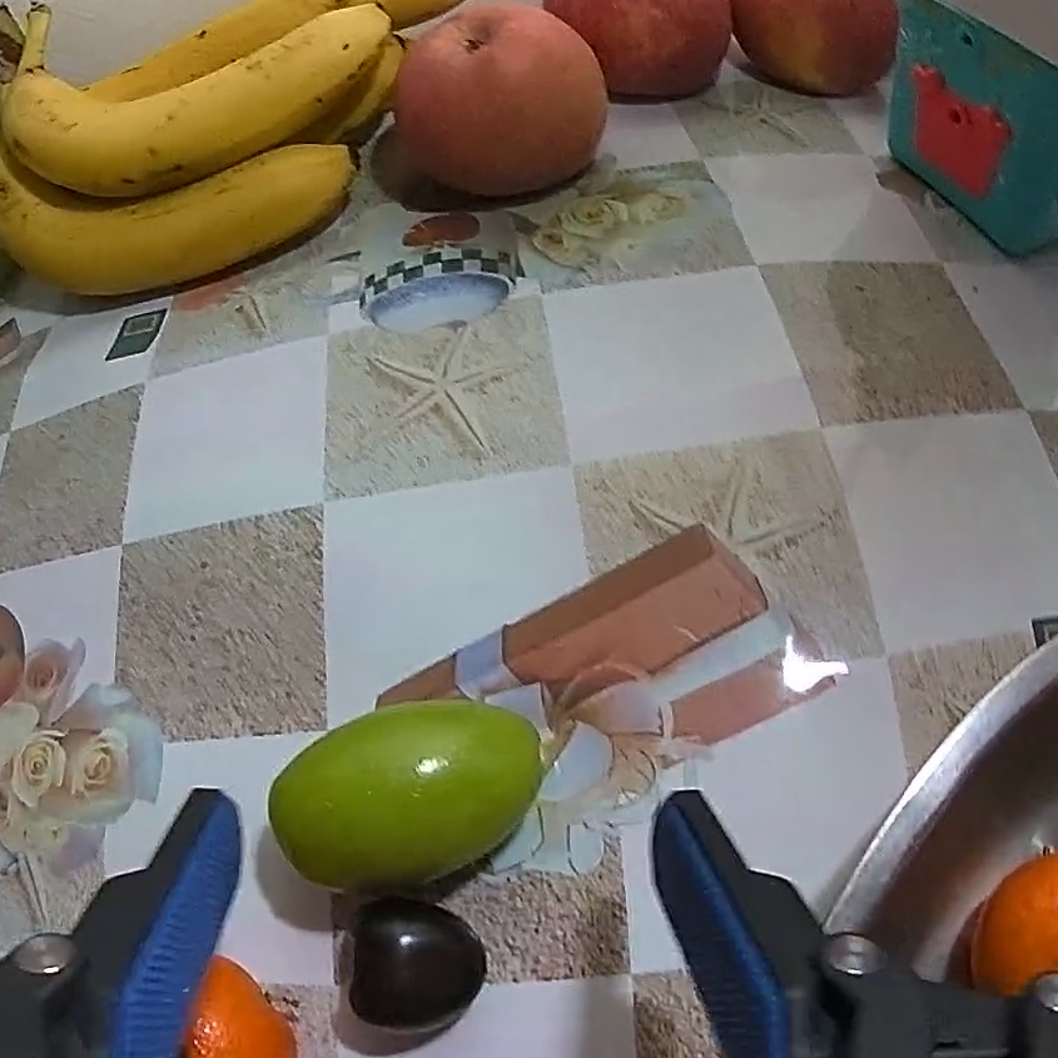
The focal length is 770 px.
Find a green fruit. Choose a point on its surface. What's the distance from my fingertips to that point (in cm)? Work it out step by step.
Where the fingertips would meet: at (445, 817), depth ≈ 12.9 cm
Green fruit: at (405, 793), depth ≈ 14.1 cm
Ahead = object depth - fingertip depth = 14.1 - 12.9 = 1.2 cm
Right of the fingertips ≈ -0.8 cm
Down from the fingertips ≈ -0.2 cm
Distance = √(ahead² + right² + down²) = √(1.2² + (-0.8)² + (-0.2)²) = 1.5 cm
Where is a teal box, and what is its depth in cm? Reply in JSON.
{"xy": [1023, 143], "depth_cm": 14.7}
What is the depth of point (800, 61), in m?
0.22
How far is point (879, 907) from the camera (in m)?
0.11
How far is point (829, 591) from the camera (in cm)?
16.3
